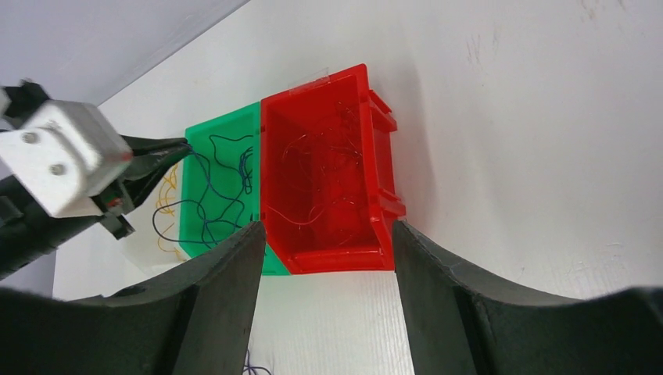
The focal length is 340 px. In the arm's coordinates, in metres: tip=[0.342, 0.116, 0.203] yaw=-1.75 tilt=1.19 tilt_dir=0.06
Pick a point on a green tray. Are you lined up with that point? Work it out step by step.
Green tray: pixel (235, 125)
Where the gripper would land, going straight down: (436, 249)
Offset right in the picture ≈ -0.194 m
Offset up in the picture ≈ 0.142 m
Picture right, in the arm's axes = (cos(yaw), sin(yaw)) = (cos(-1.75), sin(-1.75)) = (-0.178, -0.984)
Picture up, in the arm's axes = (-sin(yaw), cos(yaw)) = (0.984, -0.178)
Move = offset right × picture right + offset up × picture up = -0.194 × (-0.178, -0.984) + 0.142 × (0.984, -0.178) = (0.174, 0.166) m
Goal = tip + move = (0.342, 0.116) + (0.174, 0.166) = (0.516, 0.282) m
Distance to move = √(0.174² + 0.166²) = 0.240 m
Lined up (within 0.02 m)? 0.240 ≥ 0.02, so no
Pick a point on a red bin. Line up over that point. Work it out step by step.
Red bin: pixel (332, 207)
Where the gripper would land, going straight down: (436, 249)
Offset right in the picture ≈ -0.107 m
Offset up in the picture ≈ 0.050 m
Picture right, in the arm's axes = (cos(yaw), sin(yaw)) = (cos(-1.75), sin(-1.75)) = (-0.178, -0.984)
Picture up, in the arm's axes = (-sin(yaw), cos(yaw)) = (0.984, -0.178)
Move = offset right × picture right + offset up × picture up = -0.107 × (-0.178, -0.984) + 0.050 × (0.984, -0.178) = (0.068, 0.096) m
Goal = tip + move = (0.342, 0.116) + (0.068, 0.096) = (0.410, 0.212) m
Distance to move = √(0.068² + 0.096²) = 0.118 m
Already lined up (within 0.02 m)? 0.118 ≥ 0.02, so no
